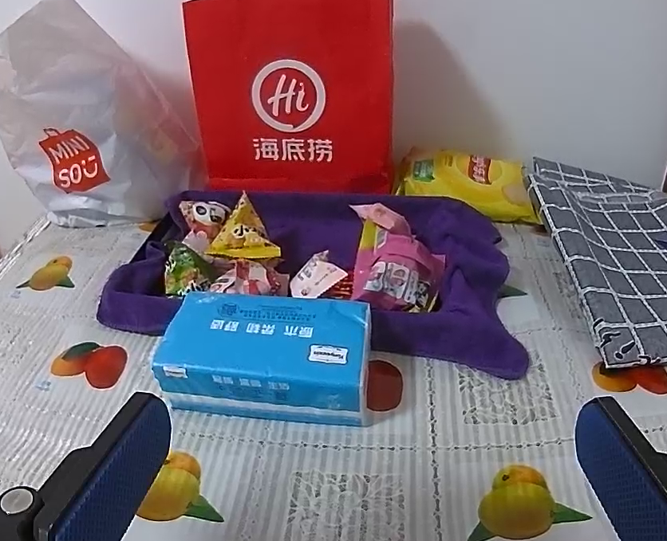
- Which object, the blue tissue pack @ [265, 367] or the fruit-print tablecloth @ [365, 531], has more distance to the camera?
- The blue tissue pack.
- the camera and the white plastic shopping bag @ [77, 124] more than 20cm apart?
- Yep.
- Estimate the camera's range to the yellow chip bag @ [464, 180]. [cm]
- 57.6cm.
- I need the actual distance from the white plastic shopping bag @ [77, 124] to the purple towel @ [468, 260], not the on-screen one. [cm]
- 45.6cm.
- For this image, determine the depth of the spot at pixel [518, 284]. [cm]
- 47.0cm.
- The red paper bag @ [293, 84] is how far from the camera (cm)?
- 50.4cm.
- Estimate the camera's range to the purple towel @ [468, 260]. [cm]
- 43.9cm.
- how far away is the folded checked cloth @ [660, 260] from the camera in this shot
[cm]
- 46.6cm.
